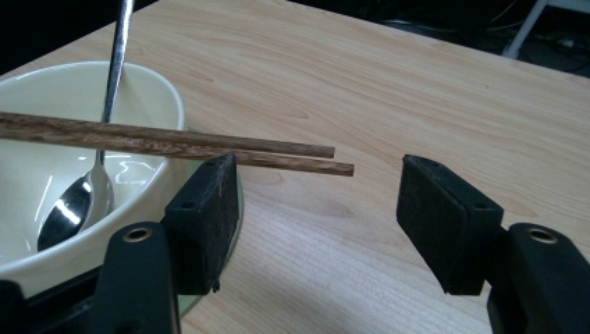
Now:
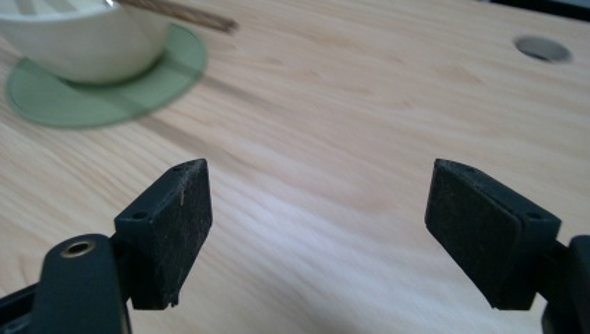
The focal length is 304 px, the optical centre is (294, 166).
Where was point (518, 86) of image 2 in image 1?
out of view
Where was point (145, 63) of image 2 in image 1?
hidden
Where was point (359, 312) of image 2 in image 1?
out of view
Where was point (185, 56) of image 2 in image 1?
hidden
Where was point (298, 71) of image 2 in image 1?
[381, 235]
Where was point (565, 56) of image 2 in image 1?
out of view
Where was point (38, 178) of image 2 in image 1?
out of view
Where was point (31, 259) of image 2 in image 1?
out of view
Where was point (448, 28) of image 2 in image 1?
[584, 139]
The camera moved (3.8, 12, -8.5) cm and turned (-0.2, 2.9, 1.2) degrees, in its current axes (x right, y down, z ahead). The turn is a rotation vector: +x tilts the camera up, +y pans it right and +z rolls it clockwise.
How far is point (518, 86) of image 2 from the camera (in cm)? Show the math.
In image 1: out of view, so can't triangulate
Estimated depth ≈ 25.3 cm
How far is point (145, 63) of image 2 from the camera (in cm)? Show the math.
In image 1: hidden, so can't triangulate
Estimated depth ≈ 23.4 cm
